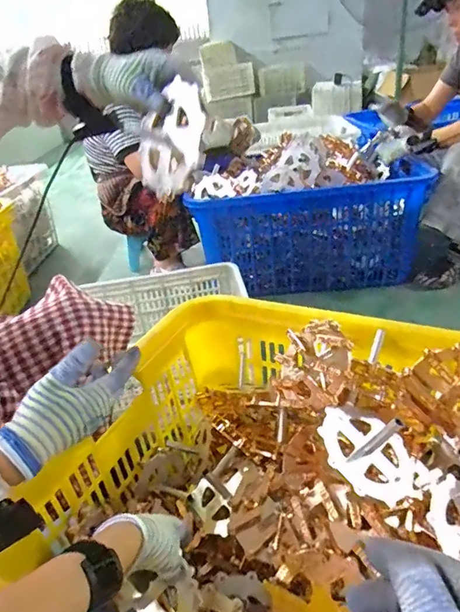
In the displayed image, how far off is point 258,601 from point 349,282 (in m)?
1.123

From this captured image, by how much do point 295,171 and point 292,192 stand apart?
0.206ft

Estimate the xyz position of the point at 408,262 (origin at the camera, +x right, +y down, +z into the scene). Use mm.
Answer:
(599, -145, 1464)

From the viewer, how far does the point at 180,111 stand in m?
0.535

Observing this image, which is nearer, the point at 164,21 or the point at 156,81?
the point at 156,81

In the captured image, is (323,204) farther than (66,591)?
Yes

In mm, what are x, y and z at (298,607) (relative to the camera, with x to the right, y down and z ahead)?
(84, 374, 542)

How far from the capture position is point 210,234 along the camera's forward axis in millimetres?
1482

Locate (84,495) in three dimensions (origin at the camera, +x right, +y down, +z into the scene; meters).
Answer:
(-0.213, 0.278, 0.643)

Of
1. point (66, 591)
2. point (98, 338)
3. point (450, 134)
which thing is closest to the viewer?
point (66, 591)

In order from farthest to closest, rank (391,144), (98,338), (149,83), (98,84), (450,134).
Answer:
(391,144), (450,134), (98,338), (98,84), (149,83)

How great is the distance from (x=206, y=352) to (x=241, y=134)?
3.234 ft

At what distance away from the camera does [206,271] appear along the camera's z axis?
3.994ft

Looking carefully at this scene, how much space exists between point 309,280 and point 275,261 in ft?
0.462

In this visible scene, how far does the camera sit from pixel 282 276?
153.1cm

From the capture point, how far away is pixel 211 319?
0.827 m

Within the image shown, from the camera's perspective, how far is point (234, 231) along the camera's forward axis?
1442mm

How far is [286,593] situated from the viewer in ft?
1.793

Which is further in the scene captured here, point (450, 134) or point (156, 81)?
point (450, 134)

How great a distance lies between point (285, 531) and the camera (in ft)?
1.929

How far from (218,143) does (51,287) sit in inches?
37.10

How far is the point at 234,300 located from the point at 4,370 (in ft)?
1.345

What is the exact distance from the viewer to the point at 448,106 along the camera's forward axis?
1.926 metres
